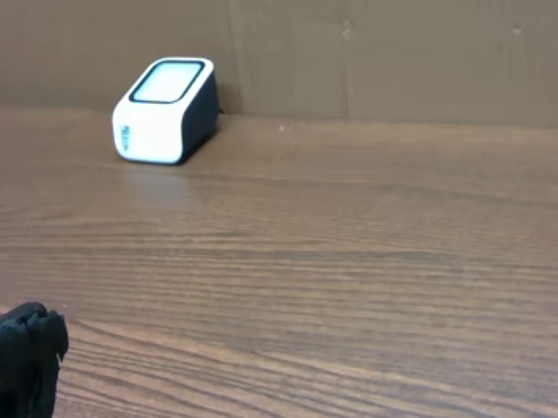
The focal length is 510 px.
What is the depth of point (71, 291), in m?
0.389
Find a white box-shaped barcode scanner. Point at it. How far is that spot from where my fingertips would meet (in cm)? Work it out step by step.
Where the fingertips would meet: pixel (322, 332), depth ~ 9.5 cm
White box-shaped barcode scanner: pixel (165, 113), depth ~ 55.3 cm
Forward = object depth - fingertip depth = 55.3 - 9.5 = 45.8 cm
Right of the fingertips ~ -17.1 cm
Down from the fingertips ~ -6.9 cm
Straight-line distance = sqrt(forward**2 + right**2 + down**2) = sqrt(45.8**2 + (-17.1)**2 + (-6.9)**2) = 49.4 cm
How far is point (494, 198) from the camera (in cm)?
46.6
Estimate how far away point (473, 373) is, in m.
0.300
